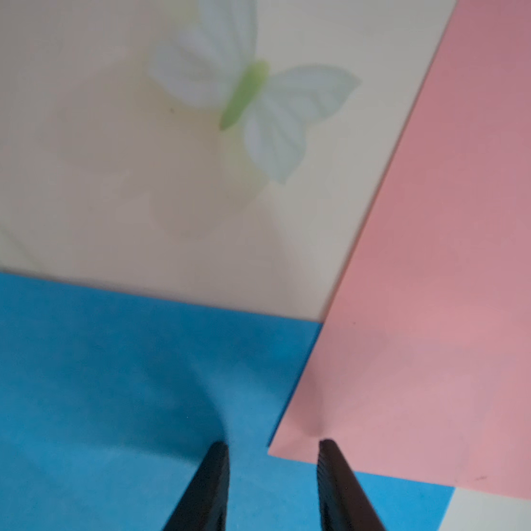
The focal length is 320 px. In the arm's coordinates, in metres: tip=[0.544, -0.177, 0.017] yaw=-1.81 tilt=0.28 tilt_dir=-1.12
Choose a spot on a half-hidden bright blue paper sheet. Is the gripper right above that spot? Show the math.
Half-hidden bright blue paper sheet: pixel (29, 405)
Where the gripper would land: (272, 440)
Offset right in the picture ≈ -0.062 m
Offset up in the picture ≈ 0.023 m
Picture right, in the arm's axes = (cos(yaw), sin(yaw)) = (cos(-1.81), sin(-1.81)) = (-0.237, -0.972)
Picture up, in the arm's axes = (-sin(yaw), cos(yaw)) = (0.972, -0.237)
Move = offset right × picture right + offset up × picture up = -0.062 × (-0.237, -0.972) + 0.023 × (0.972, -0.237) = (0.037, 0.055) m
Goal = tip + move = (0.544, -0.177) + (0.037, 0.055) = (0.581, -0.122) m
Distance to move = √(0.037² + 0.055²) = 0.066 m
Lined up (within 0.02 m)? 0.066 ≥ 0.02, so no
